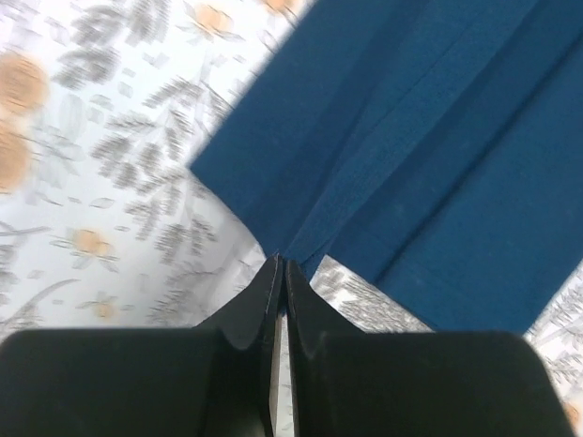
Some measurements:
**Question:** What depth would a depth sensor at the camera report for point (x=254, y=186)?
**Answer:** approximately 21 centimetres

**Question:** point (x=448, y=298) further from lens than point (x=301, y=289)
Return a boolean.
**Answer:** true

**Question:** Looking at this photo, what's the depth of the grey-and-orange floral table cover seen at (x=97, y=153)?
**Answer:** approximately 20 centimetres

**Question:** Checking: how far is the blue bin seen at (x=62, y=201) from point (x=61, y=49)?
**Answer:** not found

